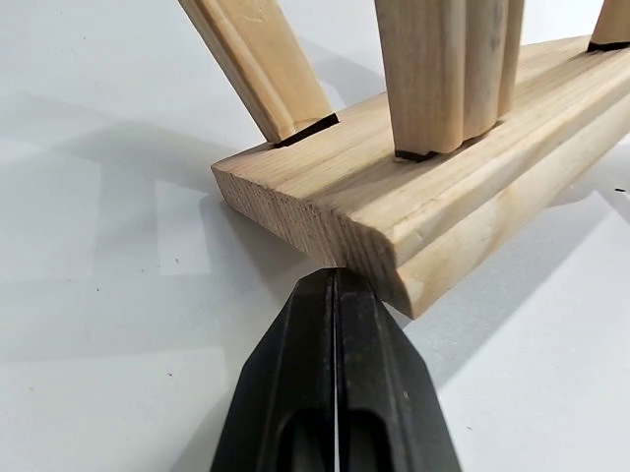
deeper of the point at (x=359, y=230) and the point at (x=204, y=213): point at (x=204, y=213)
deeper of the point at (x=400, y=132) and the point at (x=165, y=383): point at (x=165, y=383)
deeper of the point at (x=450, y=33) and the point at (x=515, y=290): point at (x=515, y=290)
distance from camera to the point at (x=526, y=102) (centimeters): 10
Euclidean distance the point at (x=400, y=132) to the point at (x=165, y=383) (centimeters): 12
